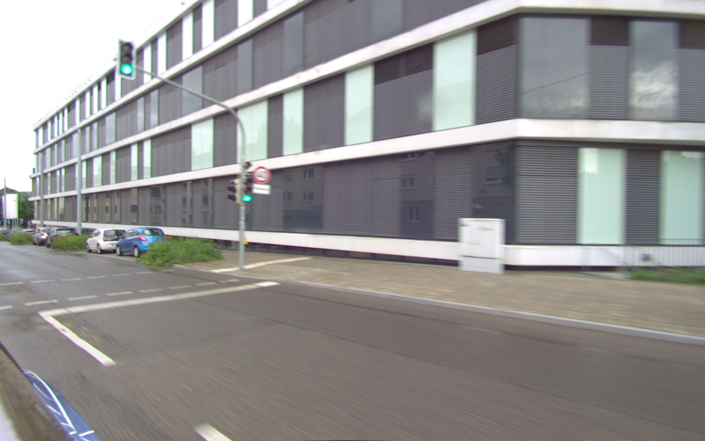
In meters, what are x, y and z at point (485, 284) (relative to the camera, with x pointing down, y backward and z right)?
(1.50, -8.72, 3.30)

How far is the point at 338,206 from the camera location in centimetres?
1546

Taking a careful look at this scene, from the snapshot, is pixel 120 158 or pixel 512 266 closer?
pixel 512 266

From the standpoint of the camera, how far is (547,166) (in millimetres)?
10795

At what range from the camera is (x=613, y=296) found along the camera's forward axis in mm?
7007

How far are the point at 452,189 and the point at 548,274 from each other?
3.73m

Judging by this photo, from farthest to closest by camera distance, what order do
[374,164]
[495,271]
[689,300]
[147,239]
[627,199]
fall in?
[147,239], [374,164], [627,199], [495,271], [689,300]

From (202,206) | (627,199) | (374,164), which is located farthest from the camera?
(202,206)

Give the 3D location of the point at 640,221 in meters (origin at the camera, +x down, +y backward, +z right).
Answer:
(0.06, -11.05, 8.86)

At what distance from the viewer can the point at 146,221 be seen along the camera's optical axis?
29.0 metres

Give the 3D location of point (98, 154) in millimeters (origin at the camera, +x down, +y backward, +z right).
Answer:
(-6258, -36295, -24597)

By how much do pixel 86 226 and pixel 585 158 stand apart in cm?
4458

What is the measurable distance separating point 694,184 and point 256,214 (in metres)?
17.4

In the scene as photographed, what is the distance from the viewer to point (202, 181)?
2311 cm

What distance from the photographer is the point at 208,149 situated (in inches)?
895

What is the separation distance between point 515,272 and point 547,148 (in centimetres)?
373

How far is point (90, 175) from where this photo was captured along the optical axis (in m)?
39.1

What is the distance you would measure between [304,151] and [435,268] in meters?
8.33

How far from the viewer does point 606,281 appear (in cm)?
872

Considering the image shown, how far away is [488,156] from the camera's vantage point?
11295 mm

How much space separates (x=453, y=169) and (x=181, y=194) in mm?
19754

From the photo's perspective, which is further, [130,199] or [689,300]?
[130,199]

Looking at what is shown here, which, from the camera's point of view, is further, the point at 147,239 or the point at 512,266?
the point at 147,239
